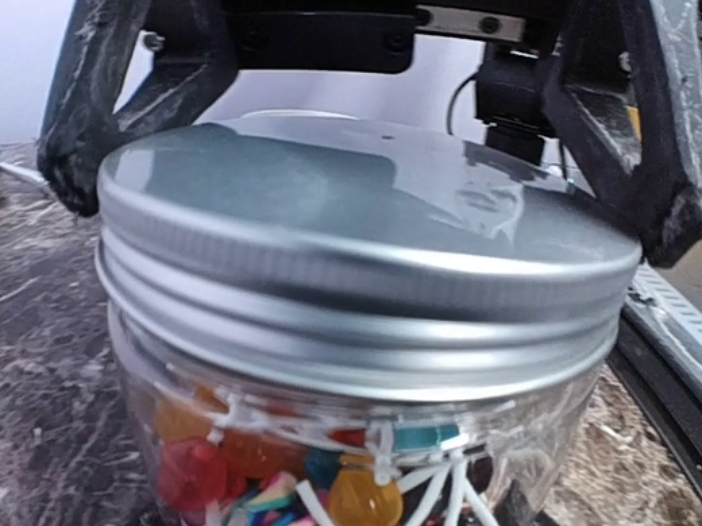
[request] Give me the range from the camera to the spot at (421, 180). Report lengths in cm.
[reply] Estimated at 6.4 centimetres.
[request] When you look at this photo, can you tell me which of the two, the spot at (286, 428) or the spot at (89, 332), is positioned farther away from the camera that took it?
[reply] Looks like the spot at (89, 332).
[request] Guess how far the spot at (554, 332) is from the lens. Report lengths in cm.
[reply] It's 4.6 centimetres away.
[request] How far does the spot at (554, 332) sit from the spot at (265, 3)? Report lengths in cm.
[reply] Just about 10.9 centimetres.
